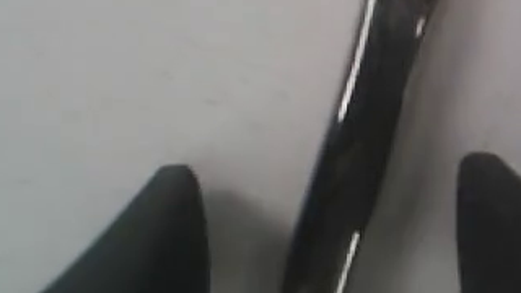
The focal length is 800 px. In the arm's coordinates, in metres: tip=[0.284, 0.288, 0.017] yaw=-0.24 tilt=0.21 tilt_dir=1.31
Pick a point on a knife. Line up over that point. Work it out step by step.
Knife: pixel (360, 116)
Going straight down, the gripper lands at: (313, 244)
Gap right in the image ≈ 0.007 m
Gap up in the image ≈ 0.021 m
Image right, in the arm's axes = (cos(yaw), sin(yaw)) = (cos(-0.24), sin(-0.24)) = (0.971, -0.238)
Image up, in the arm's axes = (-sin(yaw), cos(yaw)) = (0.238, 0.971)
Move = gap right × image right + gap up × image up = 0.007 × (0.971, -0.238) + 0.021 × (0.238, 0.971) = (0.012, 0.019) m
Goal = tip + move = (0.284, 0.288) + (0.012, 0.019) = (0.296, 0.307) m
Length of the move = √(0.012² + 0.019²) = 0.022 m
Lined up before moving (within 0.02 m)? 0.022 ≥ 0.02, so no
